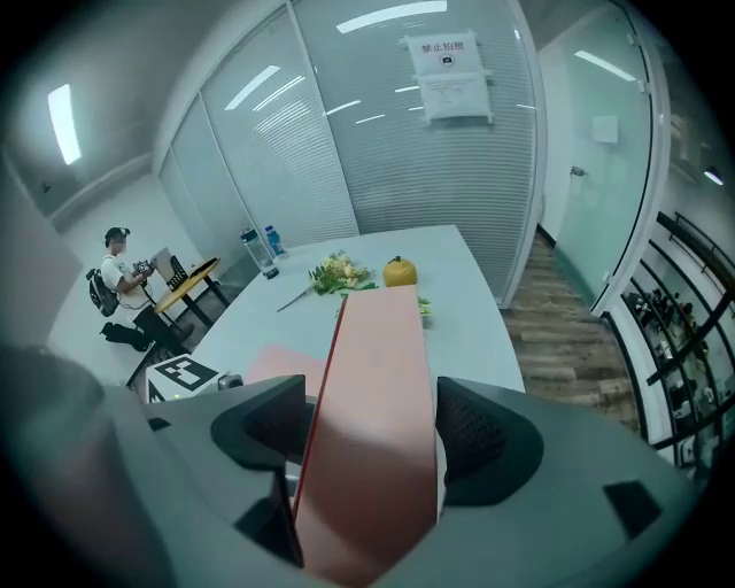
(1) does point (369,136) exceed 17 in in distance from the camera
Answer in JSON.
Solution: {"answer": true}
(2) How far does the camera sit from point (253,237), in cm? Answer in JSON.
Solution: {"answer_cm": 65.3}
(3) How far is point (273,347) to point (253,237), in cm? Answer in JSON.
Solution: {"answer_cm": 50.3}
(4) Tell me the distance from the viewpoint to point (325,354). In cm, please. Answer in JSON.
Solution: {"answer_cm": 39.0}
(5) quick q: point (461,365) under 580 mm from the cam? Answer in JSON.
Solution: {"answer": true}
